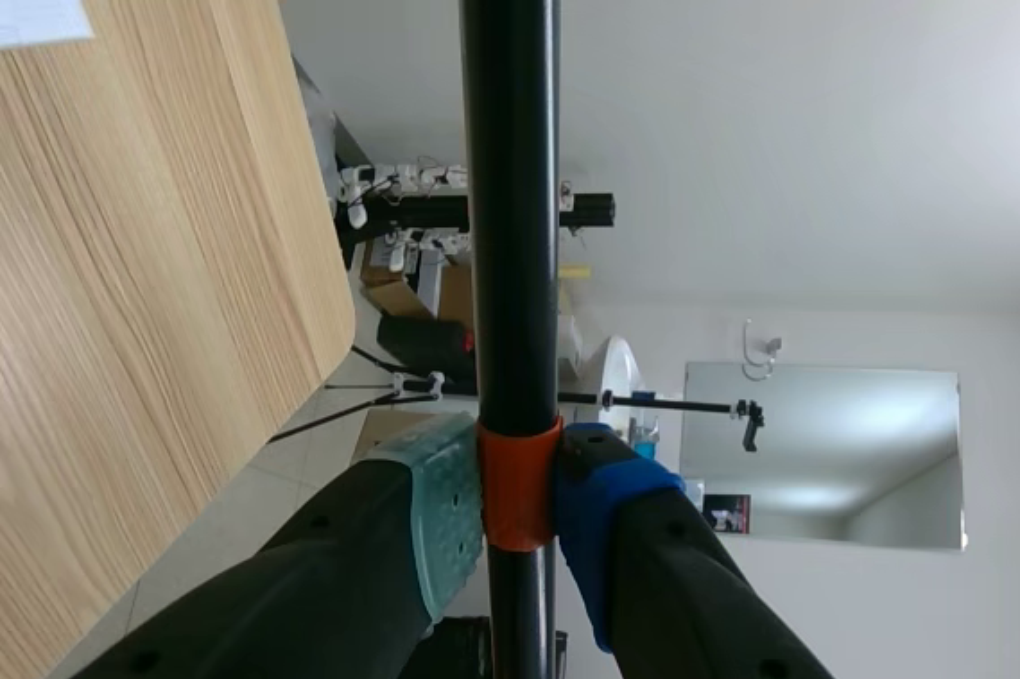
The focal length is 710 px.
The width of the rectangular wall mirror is 593mm.
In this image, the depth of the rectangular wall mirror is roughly 2418mm.
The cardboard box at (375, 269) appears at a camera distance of 2175mm.
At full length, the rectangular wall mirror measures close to 934mm.
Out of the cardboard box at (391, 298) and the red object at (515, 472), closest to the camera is the red object.
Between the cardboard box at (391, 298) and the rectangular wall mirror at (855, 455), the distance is 1649mm.
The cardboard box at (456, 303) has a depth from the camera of 2352mm.
